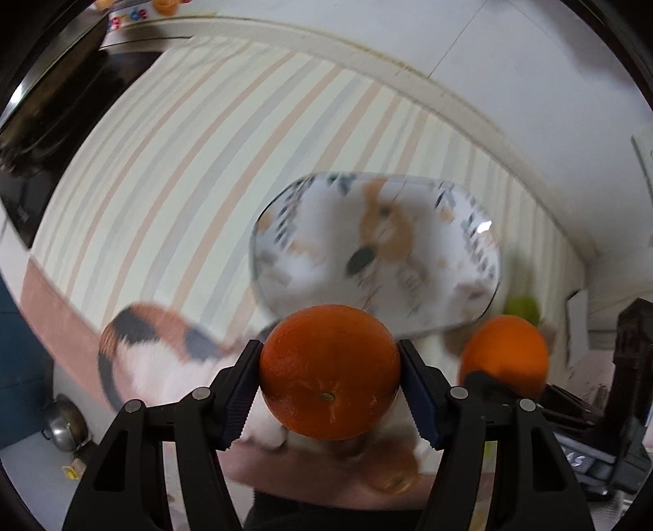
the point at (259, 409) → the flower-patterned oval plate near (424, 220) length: 0.266 meters
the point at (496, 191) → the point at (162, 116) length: 0.495 meters
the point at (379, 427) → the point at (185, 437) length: 0.240 meters
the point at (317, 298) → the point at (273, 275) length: 0.046 meters
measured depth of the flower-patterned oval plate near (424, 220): 0.263 meters
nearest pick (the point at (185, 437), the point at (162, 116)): The point at (185, 437)
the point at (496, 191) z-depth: 0.308 meters
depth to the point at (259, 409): 0.216 meters
